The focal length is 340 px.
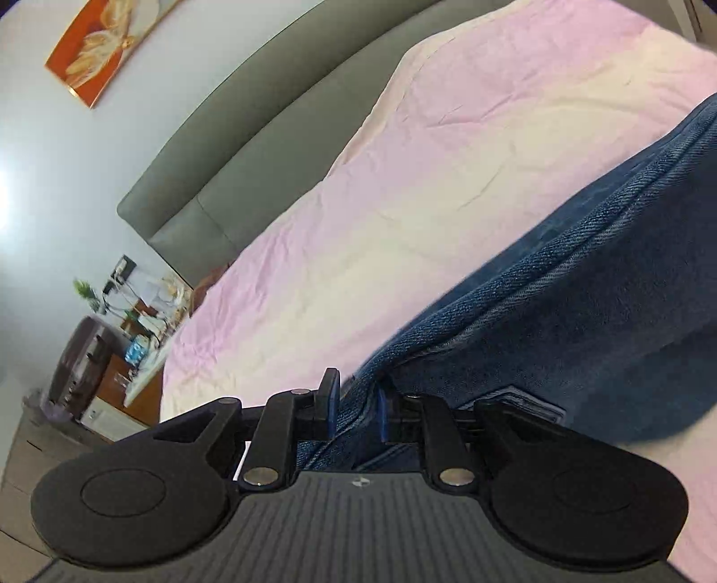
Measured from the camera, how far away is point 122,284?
51.80 inches

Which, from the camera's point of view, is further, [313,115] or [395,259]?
[313,115]

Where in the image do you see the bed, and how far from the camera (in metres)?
(403, 202), 0.605 metres

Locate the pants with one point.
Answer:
(560, 314)

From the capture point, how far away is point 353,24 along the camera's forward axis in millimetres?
846

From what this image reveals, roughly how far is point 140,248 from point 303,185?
836 millimetres

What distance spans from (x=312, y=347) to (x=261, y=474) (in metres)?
0.49

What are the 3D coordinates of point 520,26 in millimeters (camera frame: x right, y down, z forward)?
(425, -740, 624)

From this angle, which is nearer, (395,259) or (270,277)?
(395,259)

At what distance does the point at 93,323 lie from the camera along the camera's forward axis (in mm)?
1359

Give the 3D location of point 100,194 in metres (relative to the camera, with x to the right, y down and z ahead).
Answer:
(-1.139, -0.445, 1.080)

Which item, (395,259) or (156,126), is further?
(156,126)

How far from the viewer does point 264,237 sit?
0.87m

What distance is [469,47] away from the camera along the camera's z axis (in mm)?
687

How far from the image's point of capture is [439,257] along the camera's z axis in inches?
18.88

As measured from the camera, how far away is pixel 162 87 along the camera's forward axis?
0.92m

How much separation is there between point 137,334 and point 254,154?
3.653ft

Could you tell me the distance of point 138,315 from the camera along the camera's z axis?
139.2 centimetres

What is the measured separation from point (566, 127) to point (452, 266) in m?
0.34
